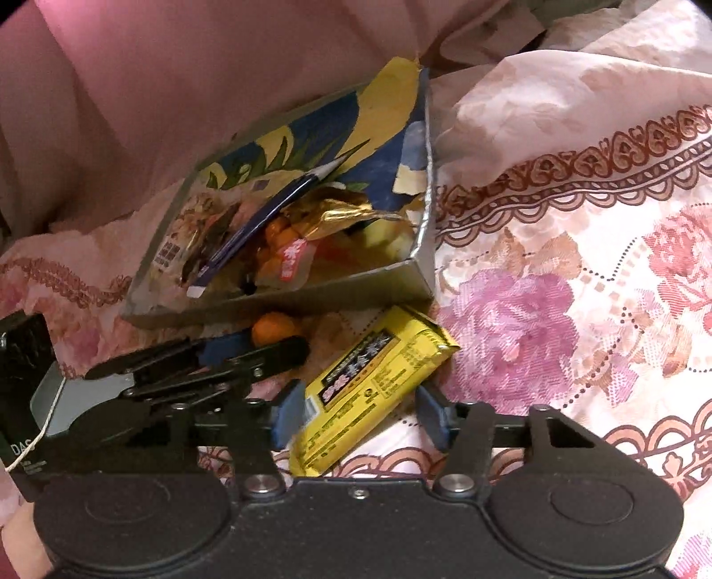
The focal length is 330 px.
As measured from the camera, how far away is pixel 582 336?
127 millimetres

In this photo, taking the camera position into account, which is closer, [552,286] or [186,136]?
[552,286]

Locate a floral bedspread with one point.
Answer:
(556, 276)

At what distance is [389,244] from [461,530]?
0.18 meters

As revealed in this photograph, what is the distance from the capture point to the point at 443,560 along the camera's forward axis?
3.8cm

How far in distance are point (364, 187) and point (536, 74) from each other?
16.1cm

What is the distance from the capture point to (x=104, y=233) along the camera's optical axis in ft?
1.68

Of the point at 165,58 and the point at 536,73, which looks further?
the point at 165,58

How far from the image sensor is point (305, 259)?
0.550 feet

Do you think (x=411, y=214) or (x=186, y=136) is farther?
(x=186, y=136)

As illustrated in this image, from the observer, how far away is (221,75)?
0.46 m

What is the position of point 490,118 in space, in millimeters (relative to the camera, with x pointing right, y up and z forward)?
(81, 117, 171)

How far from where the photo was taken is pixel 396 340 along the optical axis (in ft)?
0.55

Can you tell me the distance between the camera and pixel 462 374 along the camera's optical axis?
147mm

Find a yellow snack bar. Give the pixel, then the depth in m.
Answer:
(370, 388), 0.158 m

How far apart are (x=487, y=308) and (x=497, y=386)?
0.137 ft

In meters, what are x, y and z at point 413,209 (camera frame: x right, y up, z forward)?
(0.034, 0.061, 0.201)

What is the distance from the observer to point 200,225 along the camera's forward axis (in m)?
0.31

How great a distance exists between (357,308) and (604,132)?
8.04 inches
